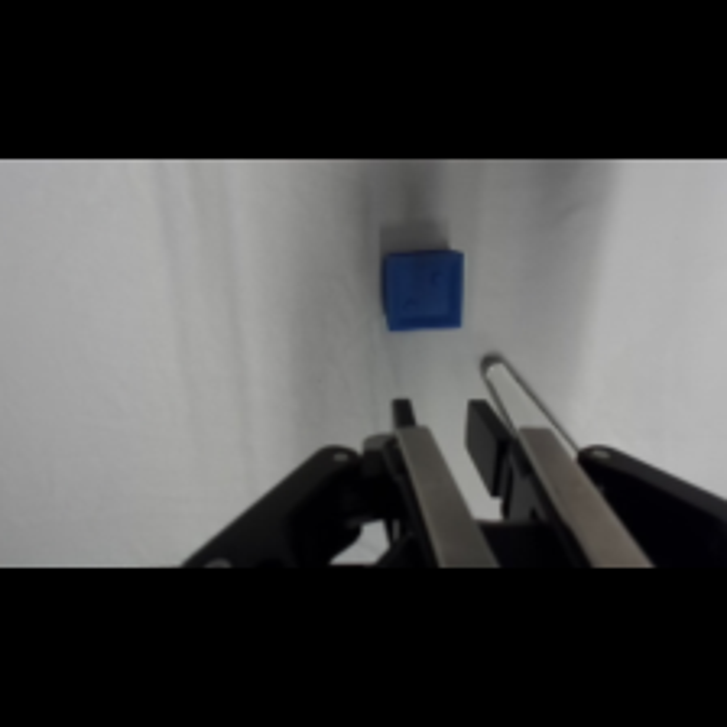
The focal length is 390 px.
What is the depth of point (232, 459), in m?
0.391
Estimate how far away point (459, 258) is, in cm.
28.8
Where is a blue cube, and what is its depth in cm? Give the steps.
Position in the image: (423, 287)
Endpoints: (381, 288), (462, 288)
Span in pixels = 462 - 381 = 81 px
True span ≈ 6.1 cm
Distance = focal length * true span / span in pixels = 390 * 6.1 / 81 = 29.4 cm
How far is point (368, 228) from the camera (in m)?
0.324
